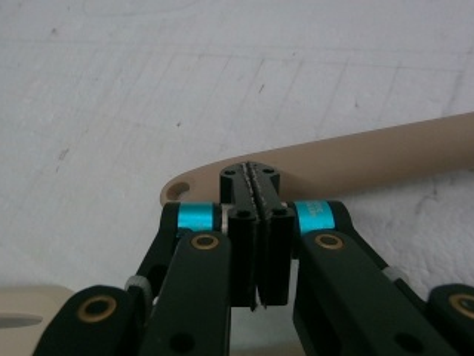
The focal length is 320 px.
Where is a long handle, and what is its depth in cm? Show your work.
Location: (332, 166)
Endpoints: (340, 136), (351, 190)
Span in pixels = sqrt((351 - 340)^2 + (190 - 136)^2) = 55 px
Real span ≈ 1.7 cm
Distance = focal length * real span / span in pixels = 320 * 1.7 / 55 = 9.9 cm
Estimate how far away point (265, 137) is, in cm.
13.6
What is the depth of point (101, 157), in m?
0.179
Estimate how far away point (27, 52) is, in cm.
28.5
